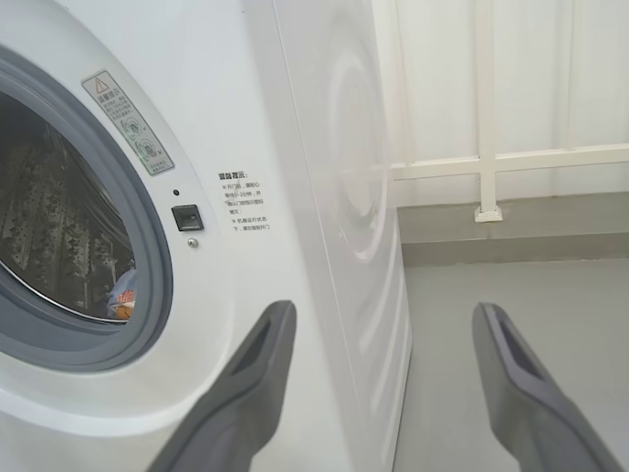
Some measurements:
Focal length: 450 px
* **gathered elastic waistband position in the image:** Not in this picture
* **pixel of the white railing:** (610,151)
* **depth of point (56,417) (metres):** 0.552
